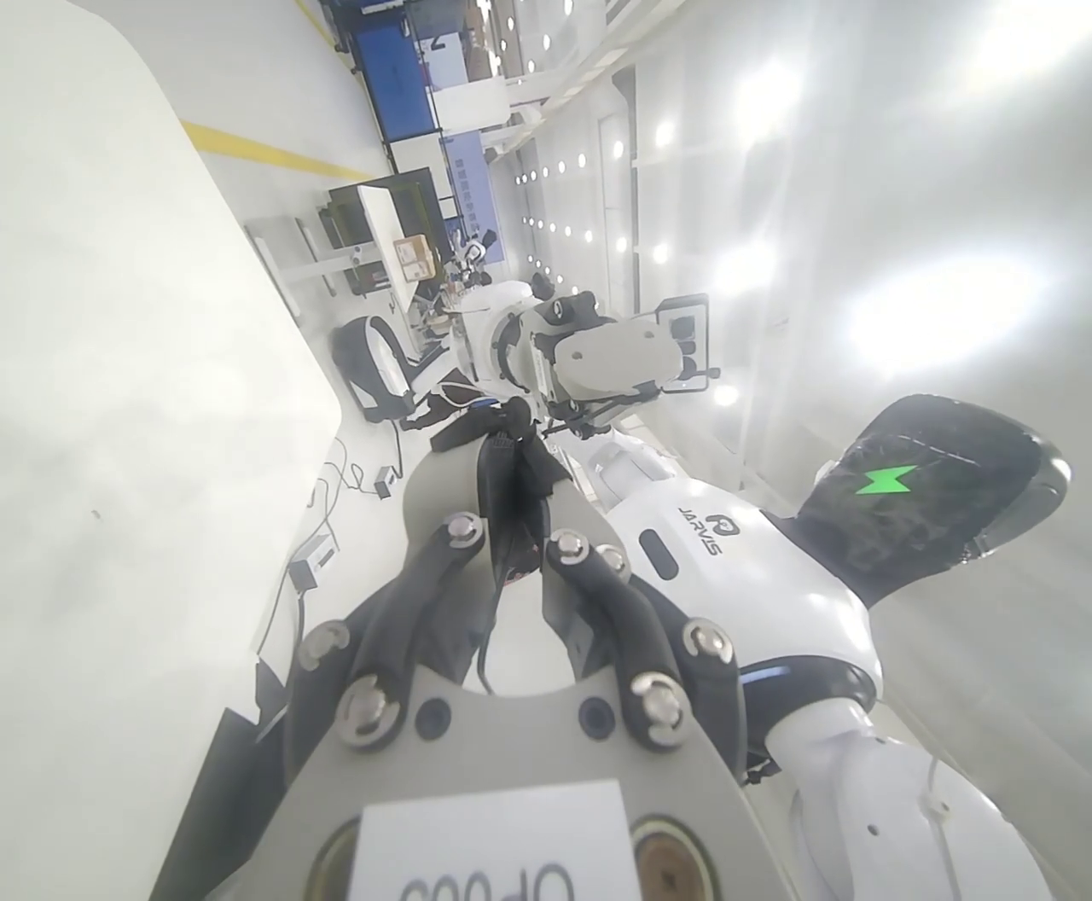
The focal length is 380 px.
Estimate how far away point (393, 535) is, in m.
2.516
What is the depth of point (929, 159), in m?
2.922
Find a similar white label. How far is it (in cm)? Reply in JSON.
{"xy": [551, 843], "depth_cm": 4.6}
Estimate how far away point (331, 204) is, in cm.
280.3
